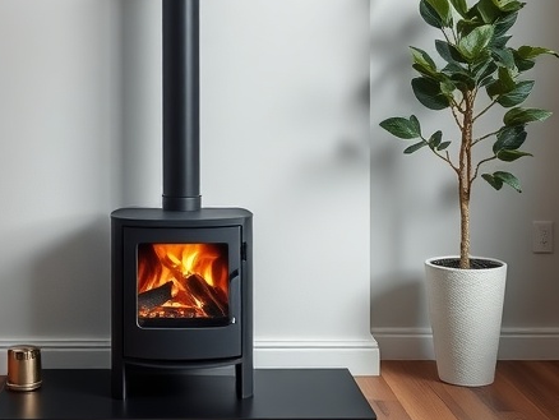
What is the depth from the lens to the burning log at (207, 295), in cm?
342.6
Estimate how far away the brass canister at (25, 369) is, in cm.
343.2
